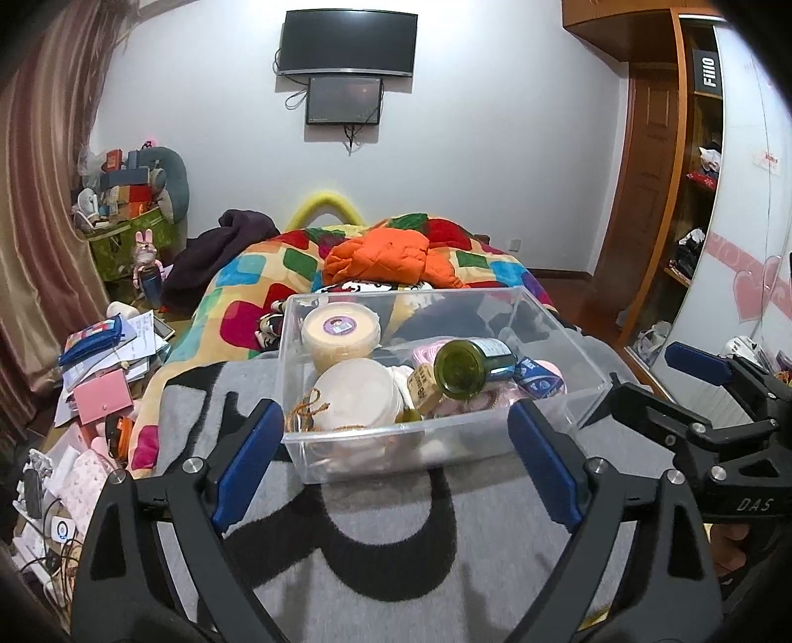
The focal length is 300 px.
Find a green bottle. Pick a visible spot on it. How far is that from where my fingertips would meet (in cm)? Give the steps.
Where the fingertips would meet: at (396, 398), depth ≈ 13.1 cm
Green bottle: at (466, 365), depth ≈ 19.3 cm
Forward = object depth − fingertip depth = 19.3 − 13.1 = 6.2 cm
Right of the fingertips ≈ 4.5 cm
Down from the fingertips ≈ -0.5 cm
Straight-line distance = √(forward² + right² + down²) = √(6.2² + 4.5² + (-0.5)²) = 7.7 cm
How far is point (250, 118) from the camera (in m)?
1.288
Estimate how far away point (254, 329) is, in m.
0.598
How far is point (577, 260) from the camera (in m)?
2.256
